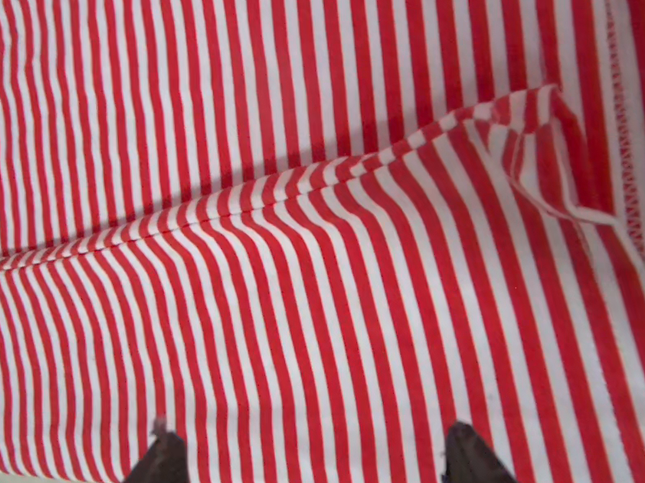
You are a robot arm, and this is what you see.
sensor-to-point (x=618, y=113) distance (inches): 5
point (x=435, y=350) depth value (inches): 6
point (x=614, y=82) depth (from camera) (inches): 5
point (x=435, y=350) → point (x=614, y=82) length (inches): 4
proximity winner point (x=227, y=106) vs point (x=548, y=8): point (x=548, y=8)
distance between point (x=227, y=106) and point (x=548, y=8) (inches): 4
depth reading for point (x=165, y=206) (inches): 8
